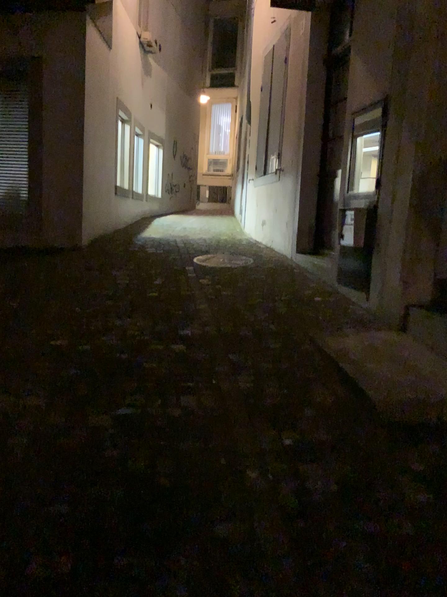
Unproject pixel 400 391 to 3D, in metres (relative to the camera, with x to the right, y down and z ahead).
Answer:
(0.83, 0.47, 2.32)

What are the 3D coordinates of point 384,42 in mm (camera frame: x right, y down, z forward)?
(1209, -1867, 3701)

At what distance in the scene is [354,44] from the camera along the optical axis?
428cm

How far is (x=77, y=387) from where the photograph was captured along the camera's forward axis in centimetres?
240

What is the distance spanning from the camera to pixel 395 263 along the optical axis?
3.47 metres

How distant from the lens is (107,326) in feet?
10.9

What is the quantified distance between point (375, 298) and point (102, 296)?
2178 mm

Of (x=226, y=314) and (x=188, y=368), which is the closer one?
(x=188, y=368)

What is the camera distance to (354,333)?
329 centimetres

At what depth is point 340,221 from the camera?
4.40 meters

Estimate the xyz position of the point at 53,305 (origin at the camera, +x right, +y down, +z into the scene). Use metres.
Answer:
(-1.28, 0.10, 3.76)

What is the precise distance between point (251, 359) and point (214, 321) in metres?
0.70

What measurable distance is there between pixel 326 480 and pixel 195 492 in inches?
19.5

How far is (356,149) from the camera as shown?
13.5 ft

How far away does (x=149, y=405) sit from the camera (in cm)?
231

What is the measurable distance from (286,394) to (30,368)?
1334 millimetres

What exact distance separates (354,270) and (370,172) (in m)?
0.82

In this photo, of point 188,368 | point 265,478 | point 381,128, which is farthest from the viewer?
point 381,128

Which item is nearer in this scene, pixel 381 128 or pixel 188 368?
pixel 188 368

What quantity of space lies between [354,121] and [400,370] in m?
2.48

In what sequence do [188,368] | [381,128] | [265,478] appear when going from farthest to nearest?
[381,128] > [188,368] > [265,478]

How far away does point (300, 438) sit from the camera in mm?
2133

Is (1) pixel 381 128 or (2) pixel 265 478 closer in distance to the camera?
(2) pixel 265 478
